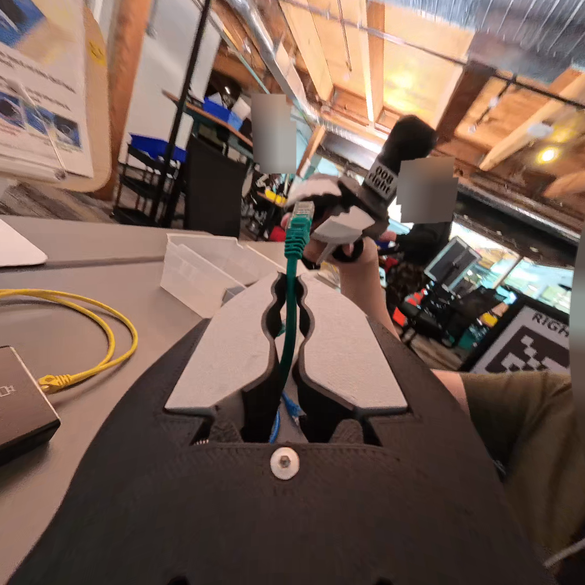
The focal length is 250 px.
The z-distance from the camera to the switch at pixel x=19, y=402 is 18.2 centimeters.
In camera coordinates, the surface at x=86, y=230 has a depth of 50.9 centimeters.
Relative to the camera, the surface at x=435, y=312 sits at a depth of 276.8 centimeters.
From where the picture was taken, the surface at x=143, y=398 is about 6.6 centimeters away.
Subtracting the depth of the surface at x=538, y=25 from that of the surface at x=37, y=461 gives -141.5 centimeters.
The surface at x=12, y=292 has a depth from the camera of 28.2 centimeters.
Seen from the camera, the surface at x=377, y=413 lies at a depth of 6.3 centimeters.
